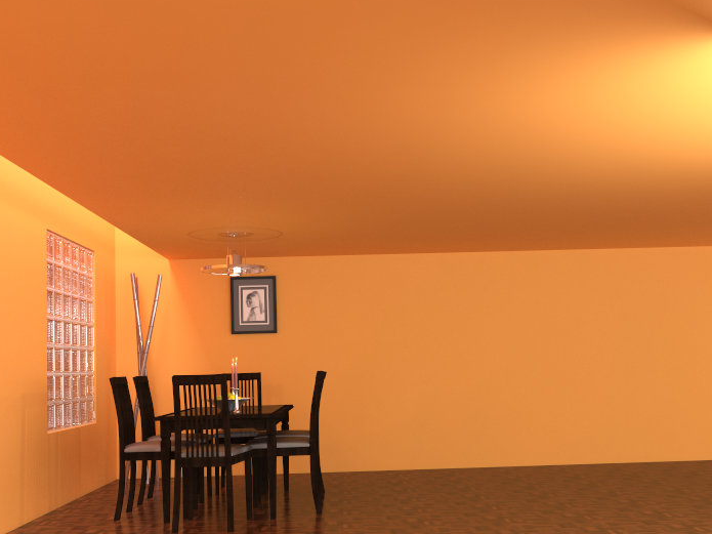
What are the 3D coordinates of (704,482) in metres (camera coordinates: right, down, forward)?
(2.28, 1.41, 5.87)

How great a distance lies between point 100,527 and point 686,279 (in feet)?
16.1

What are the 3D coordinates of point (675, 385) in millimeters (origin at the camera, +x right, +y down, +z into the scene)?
(2558, 951, 7203)

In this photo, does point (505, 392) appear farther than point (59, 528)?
Yes

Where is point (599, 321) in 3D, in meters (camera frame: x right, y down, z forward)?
(1.96, 0.44, 7.25)

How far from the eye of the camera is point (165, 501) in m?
4.92

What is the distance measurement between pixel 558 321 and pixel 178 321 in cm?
303

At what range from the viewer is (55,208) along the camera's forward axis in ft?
19.0

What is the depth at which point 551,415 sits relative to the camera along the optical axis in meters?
7.16

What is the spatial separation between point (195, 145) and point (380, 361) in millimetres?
3846

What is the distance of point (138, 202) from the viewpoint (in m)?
4.82

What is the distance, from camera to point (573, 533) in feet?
13.9

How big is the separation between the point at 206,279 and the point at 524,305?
2546 millimetres

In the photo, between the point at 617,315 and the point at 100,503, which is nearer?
the point at 100,503

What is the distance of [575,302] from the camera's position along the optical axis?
23.8ft

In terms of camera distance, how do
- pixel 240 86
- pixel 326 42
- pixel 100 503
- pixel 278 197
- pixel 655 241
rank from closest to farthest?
pixel 326 42, pixel 240 86, pixel 278 197, pixel 100 503, pixel 655 241

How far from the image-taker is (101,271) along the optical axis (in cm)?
684

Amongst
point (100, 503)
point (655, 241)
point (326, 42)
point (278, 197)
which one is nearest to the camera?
point (326, 42)

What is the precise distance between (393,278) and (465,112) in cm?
404

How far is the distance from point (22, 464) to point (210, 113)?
2769 mm

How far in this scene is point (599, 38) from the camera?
8.44 ft

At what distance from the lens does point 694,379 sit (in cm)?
721

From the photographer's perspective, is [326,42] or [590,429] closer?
[326,42]
